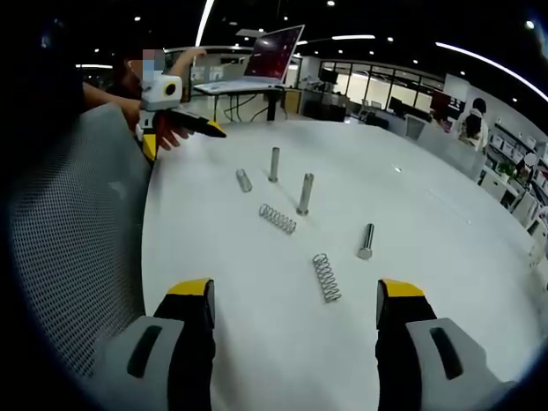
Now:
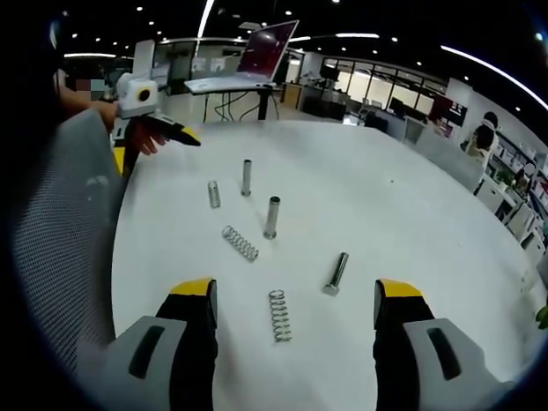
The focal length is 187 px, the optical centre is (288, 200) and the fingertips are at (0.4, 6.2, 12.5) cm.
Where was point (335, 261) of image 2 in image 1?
[364, 231]
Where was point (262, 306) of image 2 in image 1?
[306, 272]
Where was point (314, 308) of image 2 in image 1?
[353, 270]
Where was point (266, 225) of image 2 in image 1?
[299, 202]
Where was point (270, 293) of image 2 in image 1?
[313, 258]
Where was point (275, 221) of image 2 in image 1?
[307, 199]
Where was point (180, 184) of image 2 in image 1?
[206, 175]
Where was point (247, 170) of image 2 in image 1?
[275, 157]
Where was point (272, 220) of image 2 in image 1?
[305, 197]
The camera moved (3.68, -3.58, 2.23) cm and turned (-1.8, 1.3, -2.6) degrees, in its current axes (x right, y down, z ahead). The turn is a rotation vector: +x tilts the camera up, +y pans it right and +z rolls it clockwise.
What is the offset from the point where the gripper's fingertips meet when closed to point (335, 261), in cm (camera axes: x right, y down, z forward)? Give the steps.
Match in image 1: (364, 231)
Lens distortion: small
Corrected for the turn = (364, 231) rotated by (1.8, -1.3, 2.6) degrees = (357, 228)
Parallax in y = 228 − 261 = -33 px
Pixels from centre = 228 − 200 = 28 px
Depth = (focal length × move down − pixels from centre × move ahead) / parallax = (187 × (-3.58) − 28 × 2.23) / (-33) = (-669.46 − 62.44) / (-33) = -731.9 / (-33) = 22.2 cm
Right of the camera ≈ 5.9 cm
Down from the camera ≈ 7.8 cm
Offset = (right, down, depth) − fingertips = (5.9, 7.8, 22.2) − (0.4, 6.2, 12.5) = (5.5, 1.6, 9.7) cm
Between the fingers? no
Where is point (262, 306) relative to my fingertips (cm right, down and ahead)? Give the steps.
Match in image 1: (306, 272)
Lens distortion: too large to triangulate
Estimated depth ≈ 16.0 cm
Right of the camera ≈ -2.5 cm
Down from the camera ≈ 10.4 cm
Offset = (right, down, depth) − fingertips = (-2.5, 10.4, 16.0) − (0.4, 6.2, 12.5) = (-2.9, 4.2, 3.5) cm
Between the fingers? no
